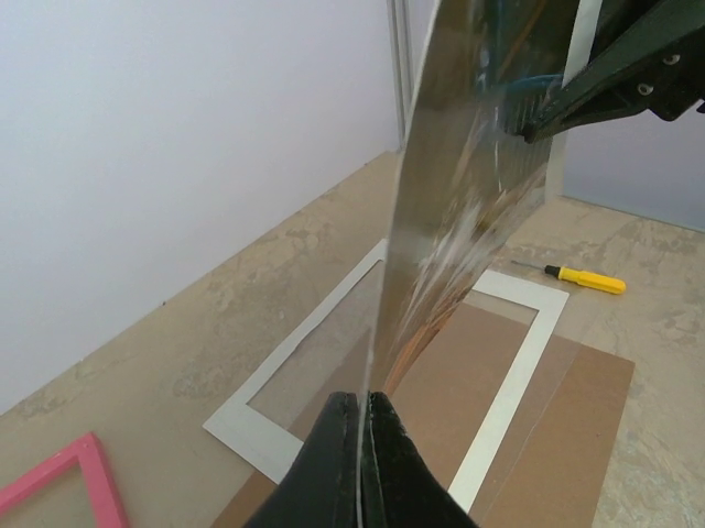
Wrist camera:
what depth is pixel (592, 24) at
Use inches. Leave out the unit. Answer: 7.2
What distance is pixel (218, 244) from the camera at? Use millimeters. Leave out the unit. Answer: 738
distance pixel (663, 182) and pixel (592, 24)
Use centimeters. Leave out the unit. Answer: 63.9
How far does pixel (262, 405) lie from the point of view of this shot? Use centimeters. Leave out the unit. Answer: 52.6
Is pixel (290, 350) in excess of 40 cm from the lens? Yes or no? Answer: yes
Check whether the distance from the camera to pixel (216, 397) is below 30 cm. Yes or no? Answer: no
